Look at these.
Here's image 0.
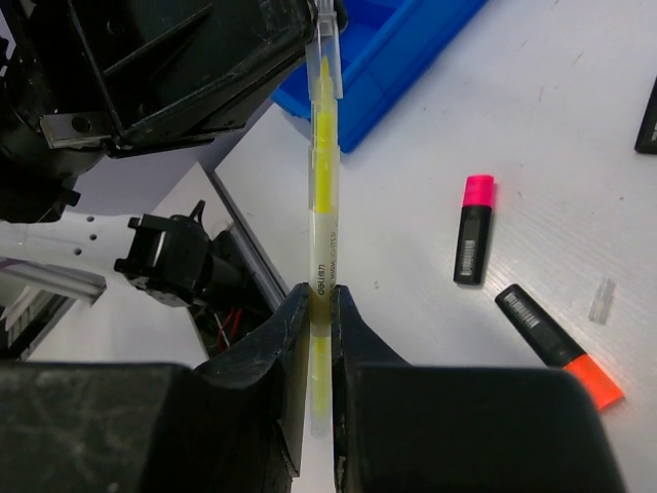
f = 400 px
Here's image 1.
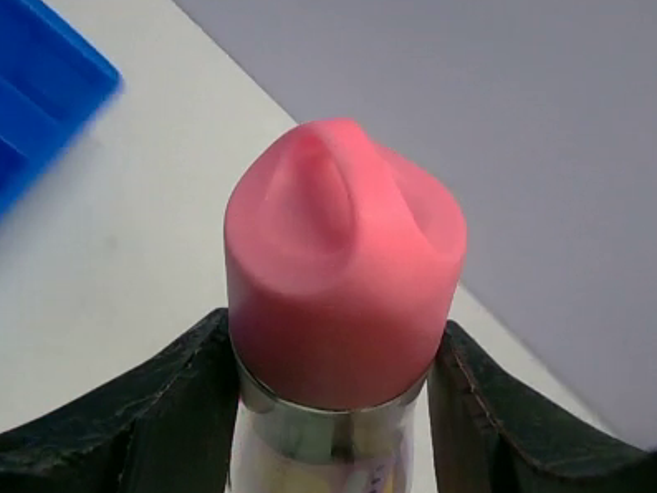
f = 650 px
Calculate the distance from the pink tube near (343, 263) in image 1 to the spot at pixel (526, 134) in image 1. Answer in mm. Roughly 598mm in a straight line.
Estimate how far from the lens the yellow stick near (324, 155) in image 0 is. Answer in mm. About 125mm.
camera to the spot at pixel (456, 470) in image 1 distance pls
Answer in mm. Somewhere near 101mm.
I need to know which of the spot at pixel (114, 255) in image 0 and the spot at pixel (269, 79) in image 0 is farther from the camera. That would be the spot at pixel (114, 255) in image 0.
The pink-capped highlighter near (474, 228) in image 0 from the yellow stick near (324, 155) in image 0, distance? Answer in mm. It comes to 268mm.
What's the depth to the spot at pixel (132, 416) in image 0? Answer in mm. That's 31mm.
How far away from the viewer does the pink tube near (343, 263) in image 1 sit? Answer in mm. 98mm or so.
